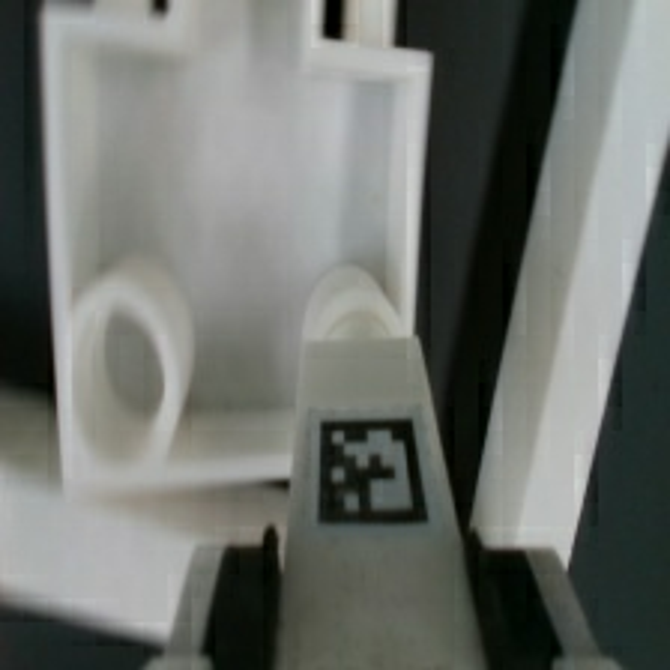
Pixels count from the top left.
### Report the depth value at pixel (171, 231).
15.7 centimetres

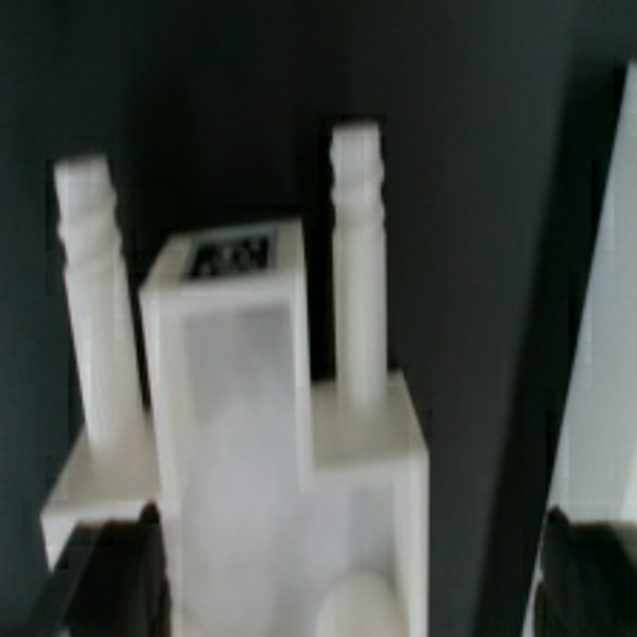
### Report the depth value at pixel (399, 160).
13.5 centimetres

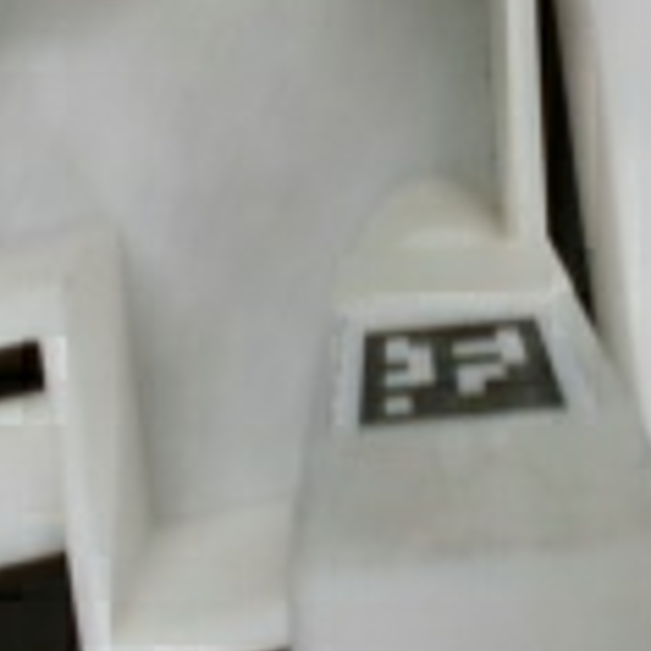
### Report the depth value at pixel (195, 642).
12.4 centimetres

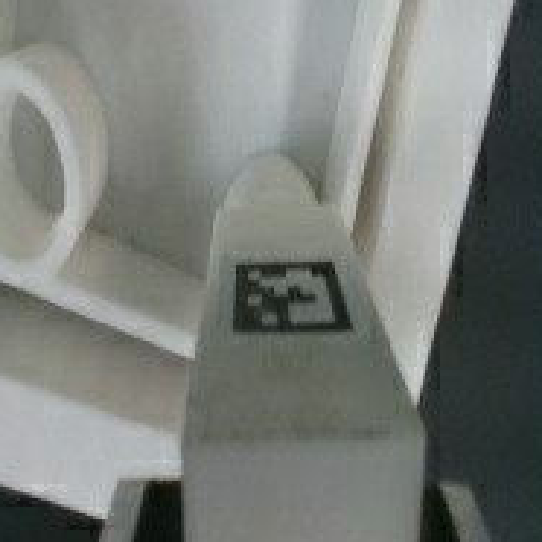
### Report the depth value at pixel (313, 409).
6.2 centimetres

